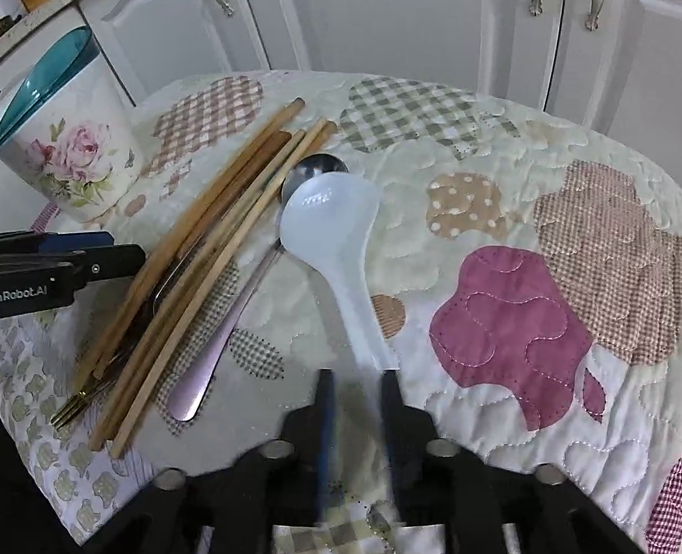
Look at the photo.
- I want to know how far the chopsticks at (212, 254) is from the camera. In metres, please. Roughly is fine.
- approximately 0.19 metres
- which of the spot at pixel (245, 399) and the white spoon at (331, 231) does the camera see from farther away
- the white spoon at (331, 231)
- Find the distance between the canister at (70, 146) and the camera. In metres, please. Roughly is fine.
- approximately 0.18 metres
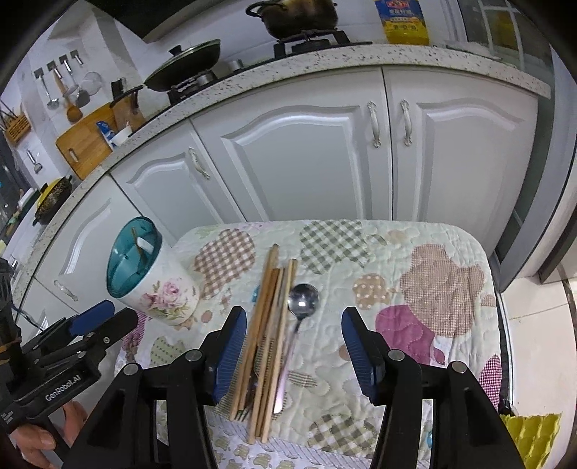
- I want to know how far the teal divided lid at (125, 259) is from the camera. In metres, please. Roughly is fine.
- approximately 0.29 metres
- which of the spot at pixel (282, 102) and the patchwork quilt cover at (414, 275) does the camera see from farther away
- the spot at pixel (282, 102)
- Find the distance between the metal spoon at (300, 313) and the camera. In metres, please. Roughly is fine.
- approximately 0.26 metres
